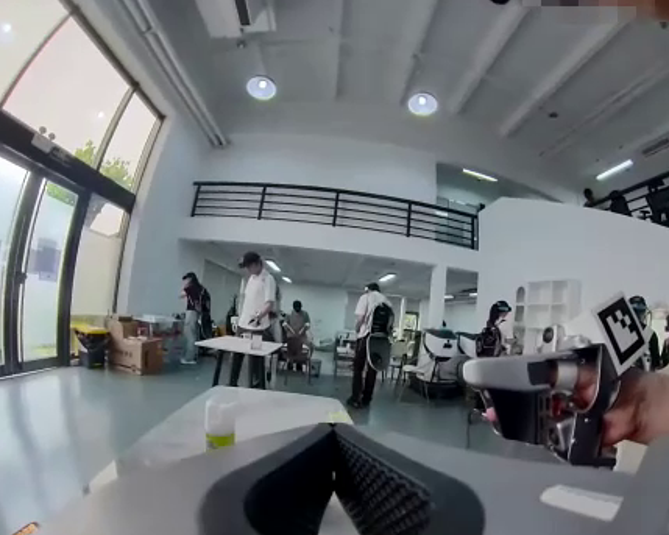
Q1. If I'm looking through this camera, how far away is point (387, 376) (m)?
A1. It's about 4.255m away.

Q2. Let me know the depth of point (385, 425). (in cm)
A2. Its depth is about 211.8cm.

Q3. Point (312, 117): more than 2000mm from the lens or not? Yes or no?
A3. yes

